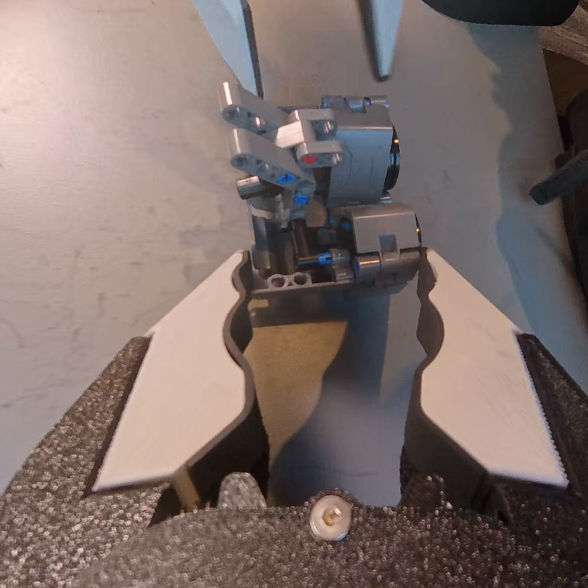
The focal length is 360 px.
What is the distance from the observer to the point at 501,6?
250 millimetres

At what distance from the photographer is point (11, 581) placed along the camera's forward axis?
0.055 m

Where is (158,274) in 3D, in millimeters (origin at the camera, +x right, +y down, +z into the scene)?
(-52, -8, 153)

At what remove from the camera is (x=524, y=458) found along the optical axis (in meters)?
0.059

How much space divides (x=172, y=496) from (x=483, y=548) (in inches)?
1.91

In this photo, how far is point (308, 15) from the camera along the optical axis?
0.216m

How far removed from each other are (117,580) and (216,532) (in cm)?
1.2

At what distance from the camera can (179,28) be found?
0.631 ft

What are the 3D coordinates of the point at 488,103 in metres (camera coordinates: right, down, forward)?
(0.136, -0.133, 0.231)

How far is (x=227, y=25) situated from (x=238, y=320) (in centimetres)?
9.2

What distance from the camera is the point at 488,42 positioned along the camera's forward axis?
25.2 cm

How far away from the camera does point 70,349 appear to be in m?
0.139

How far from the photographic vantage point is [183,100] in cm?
18.0

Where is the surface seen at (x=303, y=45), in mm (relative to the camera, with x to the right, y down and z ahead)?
(7, -144, 208)

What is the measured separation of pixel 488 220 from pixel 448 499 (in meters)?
0.180

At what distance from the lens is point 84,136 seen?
16.4 centimetres

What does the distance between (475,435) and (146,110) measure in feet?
0.608
